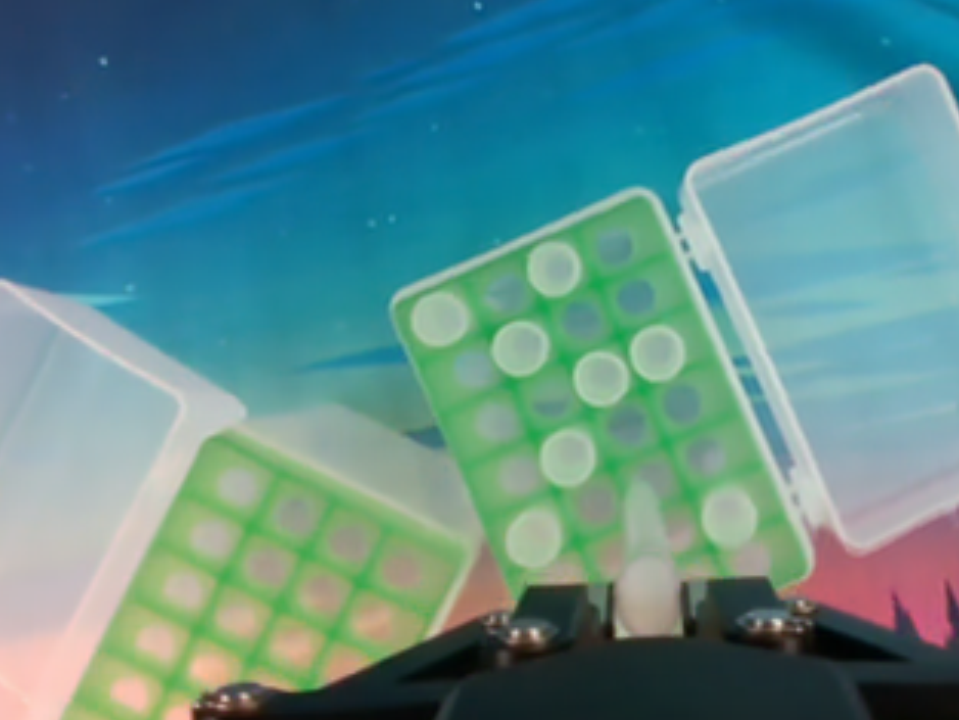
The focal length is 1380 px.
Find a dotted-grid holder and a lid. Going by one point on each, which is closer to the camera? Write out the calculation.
Dotted-grid holder: at (565, 347), depth ≈ 40.3 cm
Lid: at (844, 225), depth ≈ 54.0 cm
Comparison: 40.3 < 54.0
Closer: dotted-grid holder
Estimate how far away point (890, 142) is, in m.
0.539
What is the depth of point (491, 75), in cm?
54.3
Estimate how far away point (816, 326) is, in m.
0.539
